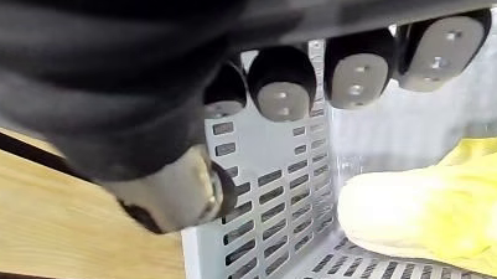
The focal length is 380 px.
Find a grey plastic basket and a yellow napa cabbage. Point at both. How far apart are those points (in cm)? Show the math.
Grey plastic basket: at (268, 205), depth ≈ 29.4 cm
Yellow napa cabbage: at (469, 200), depth ≈ 28.1 cm
Difference across the image ≈ 15.0 cm
Depth difference = 29.4 - 28.1 = 1.3 cm
Total distance = √(difference across the image² + depth difference²) = √(15.0² + 1.3²) = 15.1 cm
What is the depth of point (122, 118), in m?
0.062
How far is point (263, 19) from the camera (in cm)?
6.7
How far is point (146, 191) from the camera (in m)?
0.083
